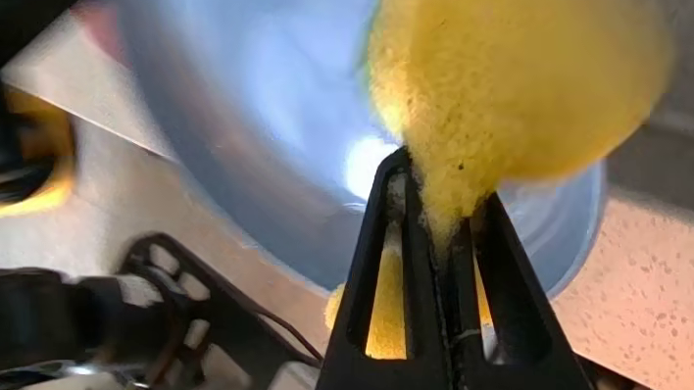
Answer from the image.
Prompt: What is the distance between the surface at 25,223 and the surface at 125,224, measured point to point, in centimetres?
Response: 61.2 cm or so.

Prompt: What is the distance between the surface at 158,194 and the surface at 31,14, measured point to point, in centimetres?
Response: 188.5 cm or so.

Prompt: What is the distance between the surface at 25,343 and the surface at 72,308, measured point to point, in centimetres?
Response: 5.2 cm or so.

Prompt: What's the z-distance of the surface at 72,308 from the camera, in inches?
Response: About 20.9 in from the camera.

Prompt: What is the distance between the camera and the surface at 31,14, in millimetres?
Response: That's 234 mm.

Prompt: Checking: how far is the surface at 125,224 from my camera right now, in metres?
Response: About 2.158 m.

